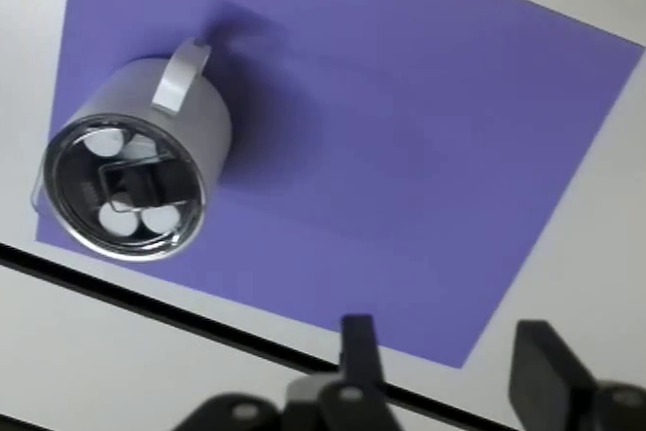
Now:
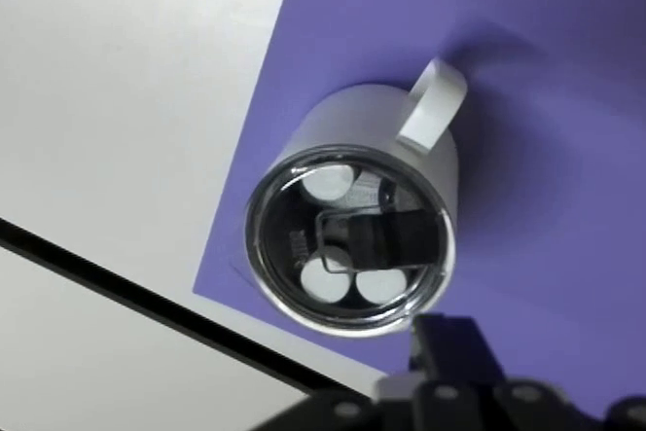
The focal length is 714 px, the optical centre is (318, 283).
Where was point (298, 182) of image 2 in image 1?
[80, 143]
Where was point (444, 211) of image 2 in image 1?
[191, 160]
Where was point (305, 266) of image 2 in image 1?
[101, 208]
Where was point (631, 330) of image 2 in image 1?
[389, 240]
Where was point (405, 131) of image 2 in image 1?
[156, 100]
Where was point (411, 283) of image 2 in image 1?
[183, 216]
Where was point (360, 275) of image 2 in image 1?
[144, 213]
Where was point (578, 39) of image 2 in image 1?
[305, 14]
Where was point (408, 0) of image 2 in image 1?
out of view
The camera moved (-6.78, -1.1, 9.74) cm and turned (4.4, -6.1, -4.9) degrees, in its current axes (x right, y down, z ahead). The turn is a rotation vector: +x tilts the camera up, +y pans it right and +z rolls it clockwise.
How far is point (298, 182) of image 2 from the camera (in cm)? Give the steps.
Match in image 1: (80, 143)
Lens distortion: small
Without the rotation = (80, 143) rotated by (-4.4, 6.1, 4.9) degrees = (174, 187)
Disparity in x = 174 - 298 = -124 px
Pixels from centre = 174 - 318 = -144 px
Depth = (focal length * move right - pixels from centre * move ahead) / disparity = (714 * (-6.78) - (-144) * 9.74) / (-124) = (-4840.92 - (-1402.56)) / (-124) = -3438.36 / (-124) = 27.7 cm
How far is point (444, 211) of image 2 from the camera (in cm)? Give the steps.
Match in image 1: (191, 160)
Lens distortion: small
Without the rotation = (191, 160) rotated by (-4.4, 6.1, 4.9) degrees = (277, 210)
Disparity in x = 277 - 444 = -167 px
Pixels from centre = 277 - 318 = -41 px
Depth = (focal length * move right - pixels from centre * move ahead) / disparity = (714 * (-6.78) - (-41) * 9.74) / (-167) = (-4840.92 - (-399.34)) / (-167) = -4441.58 / (-167) = 26.6 cm
